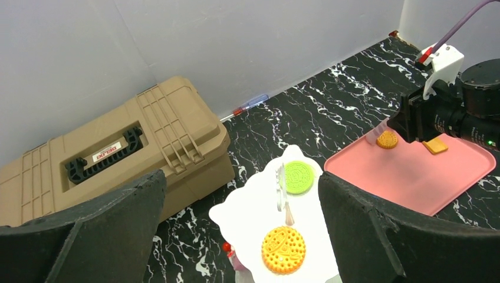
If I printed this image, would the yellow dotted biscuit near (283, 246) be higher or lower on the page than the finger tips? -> Lower
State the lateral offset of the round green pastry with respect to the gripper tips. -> 0.070 meters to the right
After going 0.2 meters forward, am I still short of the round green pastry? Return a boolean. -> False
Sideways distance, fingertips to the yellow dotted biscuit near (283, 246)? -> 0.044 meters to the right
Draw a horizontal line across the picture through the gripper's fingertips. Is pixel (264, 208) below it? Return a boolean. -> True
